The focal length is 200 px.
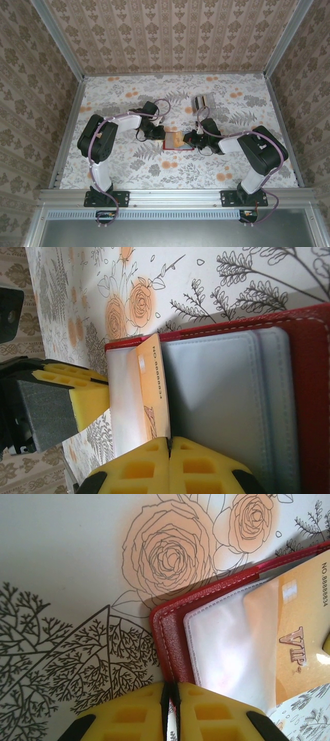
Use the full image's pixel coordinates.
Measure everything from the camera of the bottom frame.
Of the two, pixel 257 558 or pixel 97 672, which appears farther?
pixel 257 558

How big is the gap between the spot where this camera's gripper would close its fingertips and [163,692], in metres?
0.02

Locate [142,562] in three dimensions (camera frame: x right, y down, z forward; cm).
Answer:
(-0.8, -1.9, 6.9)

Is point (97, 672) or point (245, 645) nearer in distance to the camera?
point (97, 672)

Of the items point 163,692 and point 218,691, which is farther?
point 218,691

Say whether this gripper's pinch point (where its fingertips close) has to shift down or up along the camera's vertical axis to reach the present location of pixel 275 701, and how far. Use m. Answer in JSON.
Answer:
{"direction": "down", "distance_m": 0.021}

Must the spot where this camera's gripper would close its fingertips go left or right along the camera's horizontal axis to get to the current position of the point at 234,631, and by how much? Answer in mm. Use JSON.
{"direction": "right", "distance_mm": 29}

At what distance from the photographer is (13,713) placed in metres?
0.06

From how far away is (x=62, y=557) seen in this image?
2.26 inches

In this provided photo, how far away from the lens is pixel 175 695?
0.09 m

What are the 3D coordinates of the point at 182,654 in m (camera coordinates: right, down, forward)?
(0.007, 0.016, 0.086)

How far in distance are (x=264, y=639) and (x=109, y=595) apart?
0.268 feet

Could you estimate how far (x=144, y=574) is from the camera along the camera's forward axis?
0.07 metres

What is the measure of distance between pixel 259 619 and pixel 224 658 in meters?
0.03

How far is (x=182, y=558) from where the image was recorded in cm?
7.6

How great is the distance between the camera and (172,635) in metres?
0.08

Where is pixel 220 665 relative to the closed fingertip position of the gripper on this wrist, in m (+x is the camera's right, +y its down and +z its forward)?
(0.024, -0.012, 0.002)

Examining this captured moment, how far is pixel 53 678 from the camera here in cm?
6.7

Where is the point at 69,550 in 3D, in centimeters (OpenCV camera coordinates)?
(-2.8, -1.9, 5.8)

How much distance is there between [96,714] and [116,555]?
51mm

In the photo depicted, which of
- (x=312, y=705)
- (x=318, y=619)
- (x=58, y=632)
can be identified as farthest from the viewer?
(x=312, y=705)

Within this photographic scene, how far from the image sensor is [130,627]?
0.07 metres

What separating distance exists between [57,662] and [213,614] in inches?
2.38

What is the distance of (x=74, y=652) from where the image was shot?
0.07 meters

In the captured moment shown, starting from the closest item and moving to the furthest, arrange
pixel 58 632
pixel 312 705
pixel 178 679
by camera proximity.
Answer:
pixel 58 632
pixel 178 679
pixel 312 705

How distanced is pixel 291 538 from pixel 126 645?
98mm

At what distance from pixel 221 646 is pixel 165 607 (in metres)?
0.03
